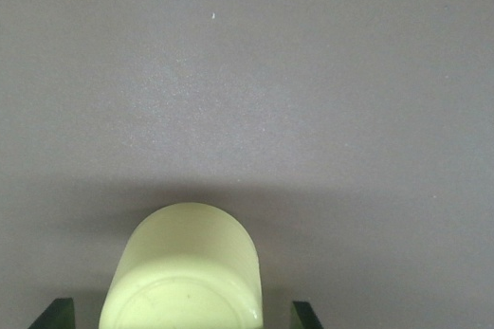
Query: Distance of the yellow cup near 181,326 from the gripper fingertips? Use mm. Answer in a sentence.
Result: The Euclidean distance from the gripper fingertips to the yellow cup near 181,326 is 46 millimetres.
